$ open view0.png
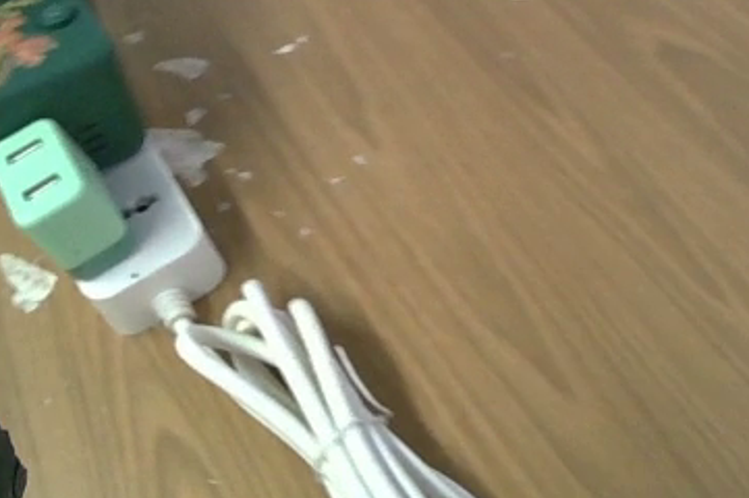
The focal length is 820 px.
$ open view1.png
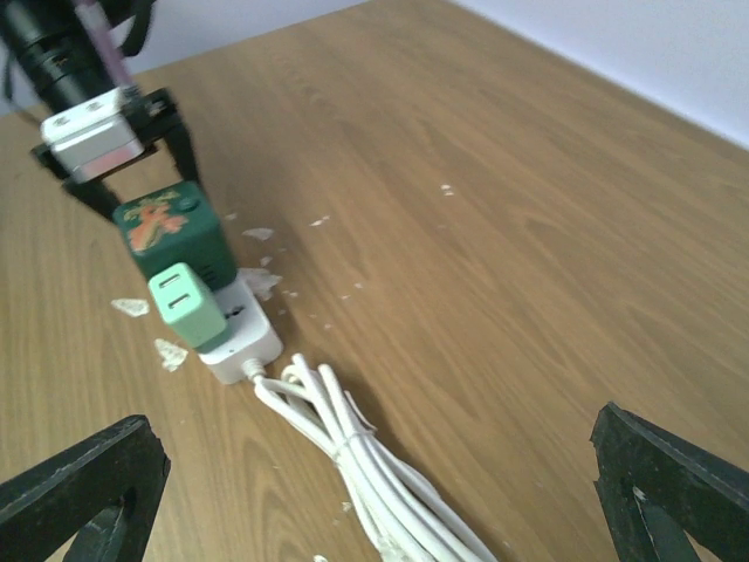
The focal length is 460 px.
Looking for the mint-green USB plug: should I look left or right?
left
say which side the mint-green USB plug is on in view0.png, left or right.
left
